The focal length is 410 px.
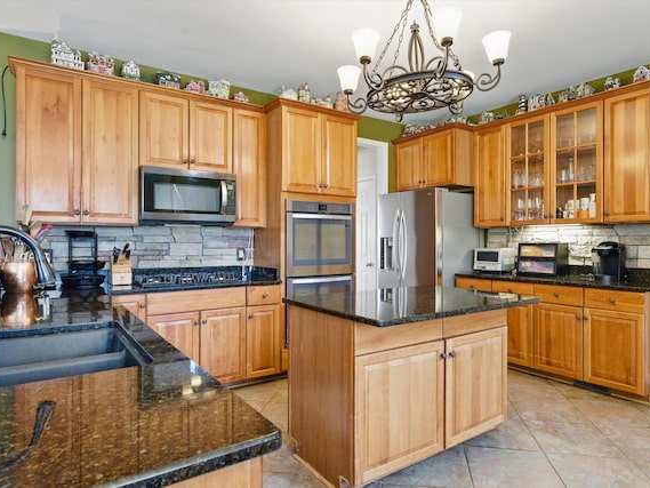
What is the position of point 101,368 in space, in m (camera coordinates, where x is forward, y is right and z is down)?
(1.22, -0.65, 0.36)

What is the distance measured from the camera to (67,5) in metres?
2.69

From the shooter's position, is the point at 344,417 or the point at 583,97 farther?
the point at 583,97

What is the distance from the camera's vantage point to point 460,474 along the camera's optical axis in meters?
2.15

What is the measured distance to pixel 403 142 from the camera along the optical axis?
501 cm

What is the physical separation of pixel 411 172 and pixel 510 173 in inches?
44.1

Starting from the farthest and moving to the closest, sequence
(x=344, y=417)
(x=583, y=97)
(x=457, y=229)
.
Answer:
(x=457, y=229) → (x=583, y=97) → (x=344, y=417)

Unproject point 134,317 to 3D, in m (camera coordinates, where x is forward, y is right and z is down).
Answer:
(1.69, -0.77, 0.30)

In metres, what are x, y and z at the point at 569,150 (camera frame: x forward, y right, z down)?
(3.77, 2.27, -0.87)

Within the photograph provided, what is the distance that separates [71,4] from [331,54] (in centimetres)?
180

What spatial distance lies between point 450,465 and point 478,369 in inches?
21.1

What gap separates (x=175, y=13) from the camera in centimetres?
276

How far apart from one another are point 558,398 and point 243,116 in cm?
354

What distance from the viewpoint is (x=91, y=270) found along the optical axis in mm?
3221

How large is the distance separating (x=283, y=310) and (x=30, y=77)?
2.54 metres

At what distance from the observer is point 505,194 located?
14.0 ft

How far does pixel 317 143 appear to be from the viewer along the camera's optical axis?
3.87 meters

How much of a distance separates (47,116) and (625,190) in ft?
14.8

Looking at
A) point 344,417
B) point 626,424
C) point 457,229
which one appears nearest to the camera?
point 344,417

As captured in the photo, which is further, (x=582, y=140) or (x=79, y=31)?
(x=582, y=140)

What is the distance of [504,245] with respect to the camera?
4573 millimetres

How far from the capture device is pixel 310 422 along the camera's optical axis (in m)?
2.20
